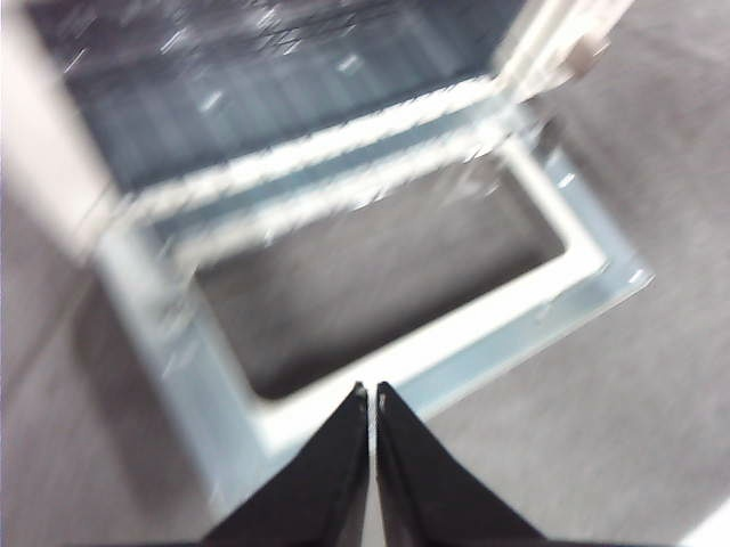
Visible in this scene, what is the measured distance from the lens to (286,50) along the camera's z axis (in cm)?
36.8

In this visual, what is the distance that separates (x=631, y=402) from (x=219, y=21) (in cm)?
38.2

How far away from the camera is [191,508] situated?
0.270 meters

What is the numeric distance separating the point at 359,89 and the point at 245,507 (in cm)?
33.9

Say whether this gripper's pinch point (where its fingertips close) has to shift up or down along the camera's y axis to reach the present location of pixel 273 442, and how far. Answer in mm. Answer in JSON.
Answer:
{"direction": "down", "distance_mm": 55}

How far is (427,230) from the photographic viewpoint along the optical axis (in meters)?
0.361

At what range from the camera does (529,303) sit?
0.311 metres

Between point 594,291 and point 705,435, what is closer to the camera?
point 594,291

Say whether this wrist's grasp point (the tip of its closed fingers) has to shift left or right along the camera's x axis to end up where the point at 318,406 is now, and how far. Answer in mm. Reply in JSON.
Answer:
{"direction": "left", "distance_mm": 28}

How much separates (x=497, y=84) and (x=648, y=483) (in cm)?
27.9

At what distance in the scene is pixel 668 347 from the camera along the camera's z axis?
368mm

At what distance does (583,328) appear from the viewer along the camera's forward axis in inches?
14.11

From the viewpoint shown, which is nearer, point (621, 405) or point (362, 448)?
point (362, 448)

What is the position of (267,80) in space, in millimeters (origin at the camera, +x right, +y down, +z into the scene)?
(-73, -133, 357)

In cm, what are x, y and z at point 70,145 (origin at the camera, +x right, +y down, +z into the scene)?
(-11.0, -4.7, 18.9)

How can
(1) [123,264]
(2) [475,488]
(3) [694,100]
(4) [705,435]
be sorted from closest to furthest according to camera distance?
1. (2) [475,488]
2. (1) [123,264]
3. (4) [705,435]
4. (3) [694,100]

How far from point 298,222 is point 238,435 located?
0.478ft

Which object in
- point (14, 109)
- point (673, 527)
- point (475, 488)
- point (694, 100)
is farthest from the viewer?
point (694, 100)

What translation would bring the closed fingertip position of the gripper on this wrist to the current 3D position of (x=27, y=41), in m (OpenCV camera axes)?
(-0.099, -0.093, 0.015)

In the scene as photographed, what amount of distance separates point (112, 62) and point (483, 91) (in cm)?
24.5

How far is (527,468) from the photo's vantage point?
315 mm

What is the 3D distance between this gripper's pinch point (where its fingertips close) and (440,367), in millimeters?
159

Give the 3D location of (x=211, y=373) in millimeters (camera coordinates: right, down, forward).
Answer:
(-81, 50, 259)

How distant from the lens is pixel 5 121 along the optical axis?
16.4cm

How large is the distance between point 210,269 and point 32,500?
5.83 inches

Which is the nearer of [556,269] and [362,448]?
[362,448]

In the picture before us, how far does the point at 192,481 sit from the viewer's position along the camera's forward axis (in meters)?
0.275
